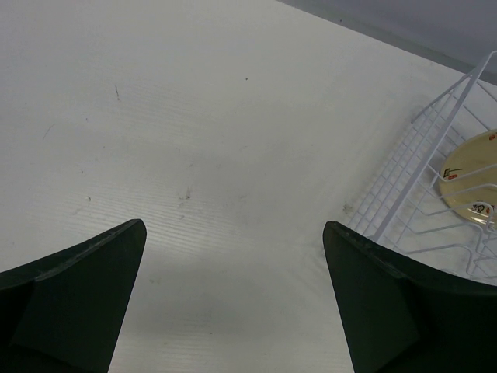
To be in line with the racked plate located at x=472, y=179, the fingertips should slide 0.28 metres right.
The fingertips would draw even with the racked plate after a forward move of 0.16 metres.
